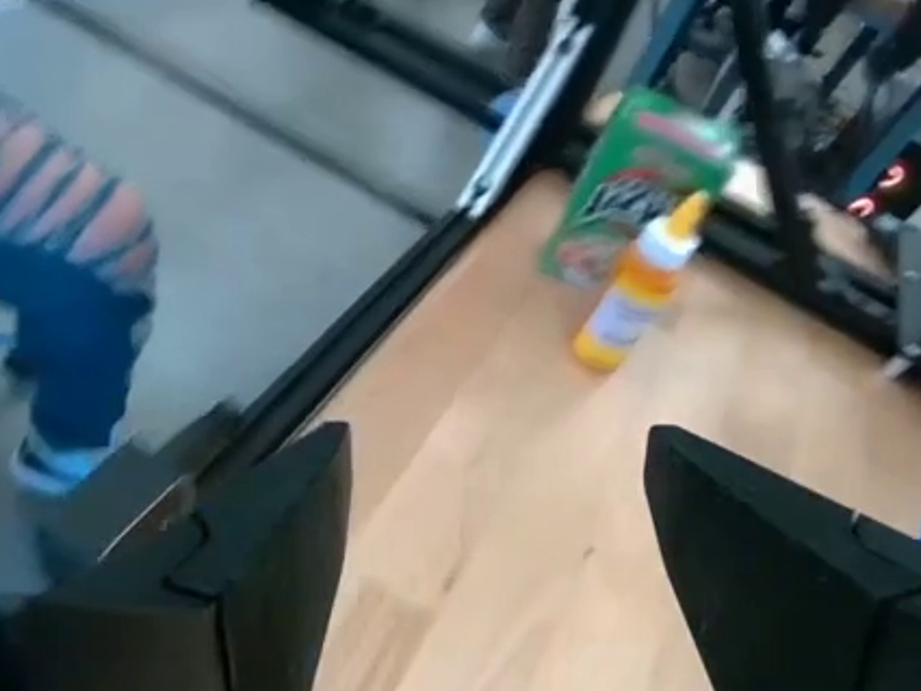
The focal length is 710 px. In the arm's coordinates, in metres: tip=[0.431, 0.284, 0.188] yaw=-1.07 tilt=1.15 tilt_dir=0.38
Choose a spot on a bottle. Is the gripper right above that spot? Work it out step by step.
Bottle: pixel (636, 297)
Spot straight below the gripper: below the image
Error right in the image ~ 0.135 m
Error up in the image ~ 0.222 m
Image right, in the arm's axes = (cos(yaw), sin(yaw)) = (cos(-1.07), sin(-1.07)) = (0.480, -0.877)
Image up, in the arm's axes = (-sin(yaw), cos(yaw)) = (0.877, 0.480)
Move = error right * image right + error up * image up = 0.135 * (0.480, -0.877) + 0.222 * (0.877, 0.480) = (0.259, -0.012) m
Goal = tip + move = (0.431, 0.284) + (0.259, -0.012) = (0.690, 0.272) m
Distance to move = sqrt(0.259**2 + (-0.012)**2) = 0.259 m
Lined up (within 0.02 m)? 0.259 >= 0.02, so no
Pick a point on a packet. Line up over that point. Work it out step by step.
Packet: pixel (642, 178)
Spot straight below the gripper: below the image
Error right in the image ~ 0.137 m
Error up in the image ~ 0.290 m
Image right, in the arm's axes = (cos(yaw), sin(yaw)) = (cos(-1.07), sin(-1.07)) = (0.480, -0.877)
Image up, in the arm's axes = (-sin(yaw), cos(yaw)) = (0.877, 0.480)
Move = error right * image right + error up * image up = 0.137 * (0.480, -0.877) + 0.290 * (0.877, 0.480) = (0.320, 0.019) m
Goal = tip + move = (0.431, 0.284) + (0.320, 0.019) = (0.751, 0.303) m
Distance to move = sqrt(0.320**2 + 0.019**2) = 0.321 m
Already lined up (within 0.02 m)? 0.321 >= 0.02, so no
